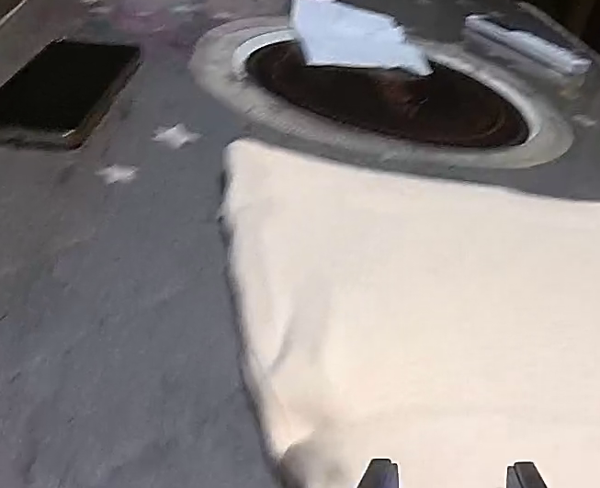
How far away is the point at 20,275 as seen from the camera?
0.884 ft

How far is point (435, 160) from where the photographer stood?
429 mm

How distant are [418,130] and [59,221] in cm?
26.6

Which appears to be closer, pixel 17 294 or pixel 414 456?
pixel 414 456

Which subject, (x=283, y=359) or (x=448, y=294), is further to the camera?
(x=448, y=294)

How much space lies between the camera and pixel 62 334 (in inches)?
9.61

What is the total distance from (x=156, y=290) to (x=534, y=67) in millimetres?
563

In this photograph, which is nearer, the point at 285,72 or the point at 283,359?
the point at 283,359

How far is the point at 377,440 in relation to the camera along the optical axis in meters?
0.202

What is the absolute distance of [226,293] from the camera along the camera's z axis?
11.04 inches

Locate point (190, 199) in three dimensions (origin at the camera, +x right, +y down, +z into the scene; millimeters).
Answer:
(-55, -22, 338)

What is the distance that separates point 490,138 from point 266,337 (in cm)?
30.6

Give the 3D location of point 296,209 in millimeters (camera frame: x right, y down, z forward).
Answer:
(-2, -17, 326)

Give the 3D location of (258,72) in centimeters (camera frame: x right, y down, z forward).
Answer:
(-3.5, -13.2, 51.9)

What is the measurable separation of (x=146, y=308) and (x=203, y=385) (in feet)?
0.154

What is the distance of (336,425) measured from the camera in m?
0.215

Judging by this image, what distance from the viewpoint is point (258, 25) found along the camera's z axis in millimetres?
628

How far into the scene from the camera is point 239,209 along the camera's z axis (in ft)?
1.032

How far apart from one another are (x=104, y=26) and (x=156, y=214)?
31.7 centimetres

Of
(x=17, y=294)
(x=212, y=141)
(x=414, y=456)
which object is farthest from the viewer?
(x=212, y=141)

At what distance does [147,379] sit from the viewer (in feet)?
0.763

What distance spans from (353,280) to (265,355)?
0.065m

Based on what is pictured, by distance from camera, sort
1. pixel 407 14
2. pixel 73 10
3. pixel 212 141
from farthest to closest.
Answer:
pixel 407 14, pixel 73 10, pixel 212 141
